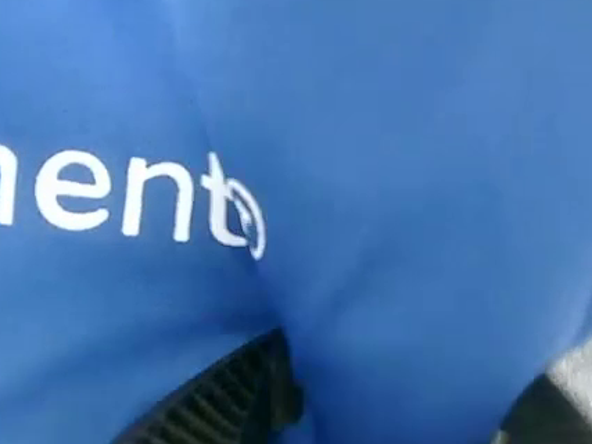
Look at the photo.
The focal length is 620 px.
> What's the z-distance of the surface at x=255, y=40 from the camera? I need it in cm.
around 12.1 cm
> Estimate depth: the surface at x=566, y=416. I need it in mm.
around 103 mm
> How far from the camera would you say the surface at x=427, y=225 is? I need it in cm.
around 11.7 cm
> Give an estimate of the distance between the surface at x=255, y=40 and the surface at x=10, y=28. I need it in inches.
around 1.9 in
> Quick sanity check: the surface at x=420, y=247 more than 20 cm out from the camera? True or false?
false
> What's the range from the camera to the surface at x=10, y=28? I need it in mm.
around 127 mm
